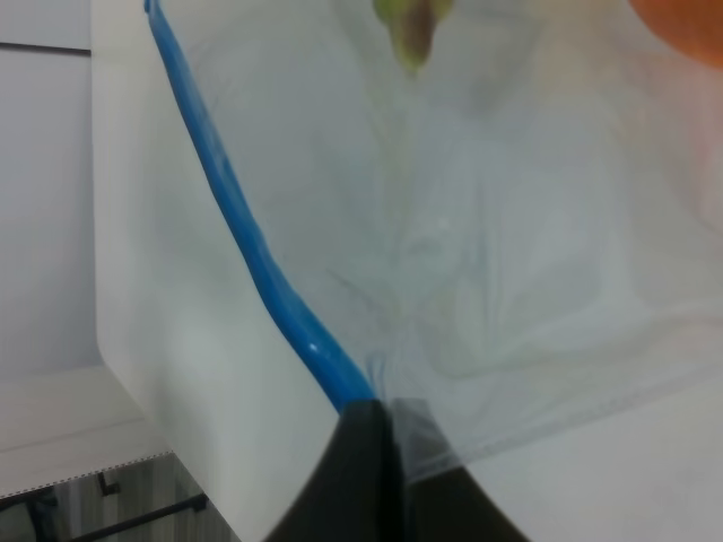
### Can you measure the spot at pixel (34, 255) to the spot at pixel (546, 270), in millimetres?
Roughly 663 mm

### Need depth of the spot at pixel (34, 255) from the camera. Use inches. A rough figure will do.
Roughly 30 in

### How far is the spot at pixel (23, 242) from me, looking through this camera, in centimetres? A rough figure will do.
Roughly 75 cm

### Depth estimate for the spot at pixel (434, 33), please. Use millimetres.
Roughly 303 mm

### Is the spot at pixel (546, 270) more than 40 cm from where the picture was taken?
No

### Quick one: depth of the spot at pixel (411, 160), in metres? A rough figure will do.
Roughly 0.33 m

